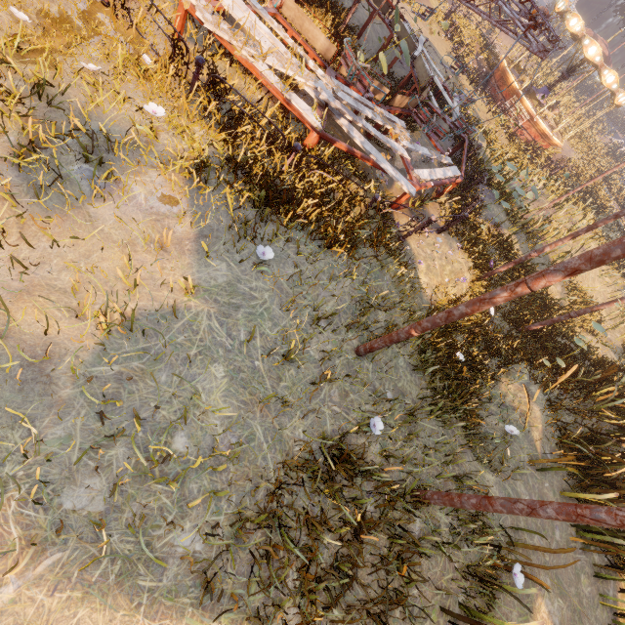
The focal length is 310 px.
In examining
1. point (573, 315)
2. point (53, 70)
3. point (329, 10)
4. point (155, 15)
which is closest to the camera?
point (53, 70)

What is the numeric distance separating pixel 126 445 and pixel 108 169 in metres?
3.19

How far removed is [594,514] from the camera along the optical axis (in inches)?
107

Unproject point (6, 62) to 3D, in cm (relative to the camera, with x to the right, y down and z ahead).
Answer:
(-369, -302, 377)

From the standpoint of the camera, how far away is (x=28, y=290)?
322cm

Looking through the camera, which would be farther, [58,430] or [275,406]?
[275,406]

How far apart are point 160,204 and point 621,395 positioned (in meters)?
13.6

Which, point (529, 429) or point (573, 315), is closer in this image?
point (529, 429)

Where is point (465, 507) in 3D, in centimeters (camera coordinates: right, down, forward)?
(179, 228, 366)

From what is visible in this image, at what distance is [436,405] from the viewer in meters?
5.42

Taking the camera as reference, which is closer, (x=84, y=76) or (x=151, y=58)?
(x=84, y=76)

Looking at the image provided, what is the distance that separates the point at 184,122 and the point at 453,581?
7.68 meters

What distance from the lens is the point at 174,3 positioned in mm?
6238

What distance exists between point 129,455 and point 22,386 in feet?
3.74

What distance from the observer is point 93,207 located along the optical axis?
372 centimetres

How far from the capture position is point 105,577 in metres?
2.53

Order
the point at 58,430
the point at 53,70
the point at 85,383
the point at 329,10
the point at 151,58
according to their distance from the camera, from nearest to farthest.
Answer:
the point at 58,430 < the point at 85,383 < the point at 53,70 < the point at 151,58 < the point at 329,10

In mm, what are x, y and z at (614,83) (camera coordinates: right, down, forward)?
(17923, -13580, 18531)

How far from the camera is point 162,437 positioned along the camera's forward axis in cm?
311

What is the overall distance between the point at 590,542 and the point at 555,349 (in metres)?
5.44

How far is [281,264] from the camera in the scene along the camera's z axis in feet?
15.7

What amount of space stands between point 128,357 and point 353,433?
9.32 ft

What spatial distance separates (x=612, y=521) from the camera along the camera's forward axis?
8.62 ft
